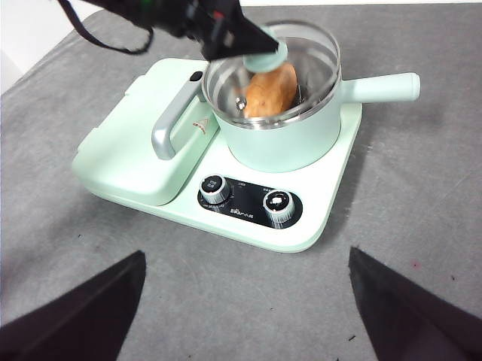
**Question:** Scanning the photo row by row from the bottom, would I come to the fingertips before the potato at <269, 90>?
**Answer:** yes

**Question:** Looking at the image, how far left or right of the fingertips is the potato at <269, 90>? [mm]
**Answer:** right by 26

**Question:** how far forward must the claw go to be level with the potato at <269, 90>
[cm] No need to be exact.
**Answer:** 30

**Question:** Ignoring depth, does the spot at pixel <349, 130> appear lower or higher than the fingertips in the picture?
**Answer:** higher

